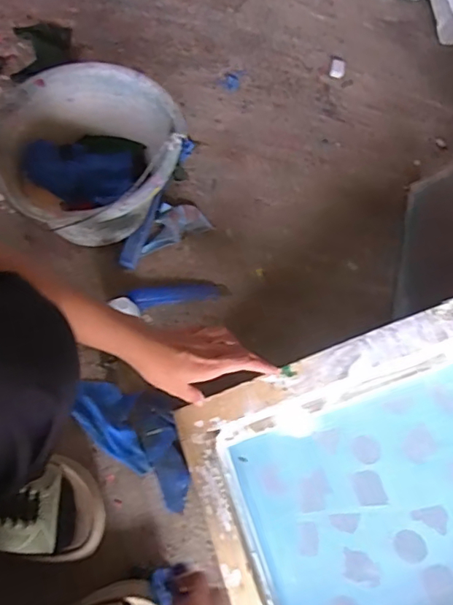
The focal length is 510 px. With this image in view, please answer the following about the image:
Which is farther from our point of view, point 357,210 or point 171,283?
point 357,210

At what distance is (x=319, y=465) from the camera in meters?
0.61

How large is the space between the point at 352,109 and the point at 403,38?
0.780 feet

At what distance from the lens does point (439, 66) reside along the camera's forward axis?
1.02 metres

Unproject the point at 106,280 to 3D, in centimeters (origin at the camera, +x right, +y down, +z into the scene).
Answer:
(-17.4, -3.5, 71.5)

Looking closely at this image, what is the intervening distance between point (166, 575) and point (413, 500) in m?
0.26

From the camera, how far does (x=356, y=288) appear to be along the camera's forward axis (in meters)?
0.77

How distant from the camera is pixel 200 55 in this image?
891 millimetres

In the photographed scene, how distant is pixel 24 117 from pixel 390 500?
630mm

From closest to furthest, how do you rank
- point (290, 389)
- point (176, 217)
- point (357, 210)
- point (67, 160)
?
point (290, 389), point (67, 160), point (176, 217), point (357, 210)

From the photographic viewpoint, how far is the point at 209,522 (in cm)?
60.6

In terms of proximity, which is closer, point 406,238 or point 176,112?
point 176,112

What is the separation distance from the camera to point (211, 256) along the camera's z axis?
2.453 ft

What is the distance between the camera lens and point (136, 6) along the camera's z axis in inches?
36.15

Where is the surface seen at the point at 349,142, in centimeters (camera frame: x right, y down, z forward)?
(21.3, -28.8, 89.5)

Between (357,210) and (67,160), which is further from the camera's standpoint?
(357,210)

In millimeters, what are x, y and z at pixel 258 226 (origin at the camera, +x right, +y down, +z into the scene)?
(46, -123, 792)

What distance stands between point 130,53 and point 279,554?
0.80 meters

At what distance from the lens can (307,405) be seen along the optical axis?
620 mm

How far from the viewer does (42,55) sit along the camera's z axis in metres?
0.83

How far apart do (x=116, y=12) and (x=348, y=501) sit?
88.1 centimetres

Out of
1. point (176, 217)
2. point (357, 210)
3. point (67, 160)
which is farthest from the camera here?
point (357, 210)

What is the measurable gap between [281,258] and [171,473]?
0.34 metres
